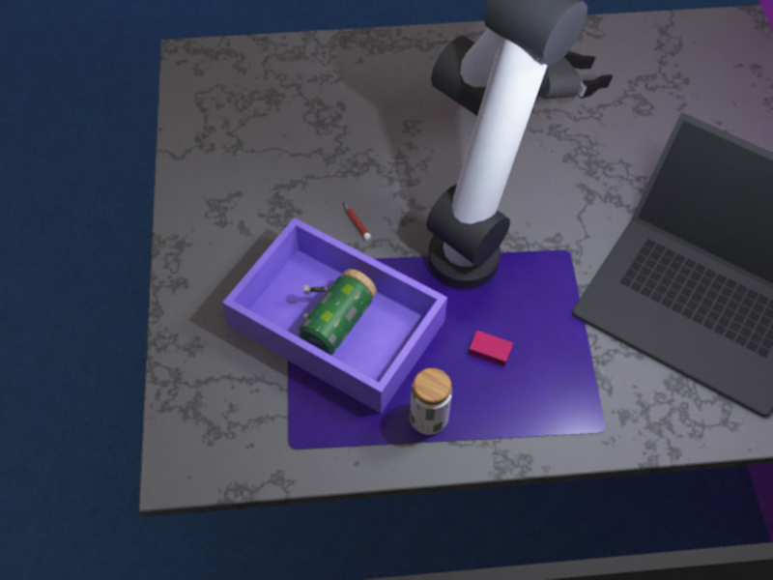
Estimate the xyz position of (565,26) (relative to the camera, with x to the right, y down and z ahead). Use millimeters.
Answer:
(237, -348, 1273)

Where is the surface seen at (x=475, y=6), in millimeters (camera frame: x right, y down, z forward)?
(292, -925, 3142)

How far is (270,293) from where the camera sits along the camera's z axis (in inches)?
64.45

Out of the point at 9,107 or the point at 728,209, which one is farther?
the point at 9,107

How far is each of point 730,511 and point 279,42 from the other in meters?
1.46

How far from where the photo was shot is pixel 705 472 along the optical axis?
2.28m

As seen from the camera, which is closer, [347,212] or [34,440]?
[347,212]

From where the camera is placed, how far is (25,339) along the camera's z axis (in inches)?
96.69

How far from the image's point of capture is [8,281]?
8.367 ft

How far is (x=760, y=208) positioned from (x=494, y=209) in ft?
1.48

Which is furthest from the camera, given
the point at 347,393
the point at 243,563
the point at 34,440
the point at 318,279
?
the point at 34,440

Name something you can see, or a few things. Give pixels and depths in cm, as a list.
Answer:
- block [490, 348]: 156.5 cm

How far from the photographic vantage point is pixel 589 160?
1.81 m

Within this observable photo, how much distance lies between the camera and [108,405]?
2.36 m

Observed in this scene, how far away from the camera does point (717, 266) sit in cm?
166.4

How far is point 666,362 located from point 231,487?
2.361 ft

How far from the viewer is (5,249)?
260.6 cm

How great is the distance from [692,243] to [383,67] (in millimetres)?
701
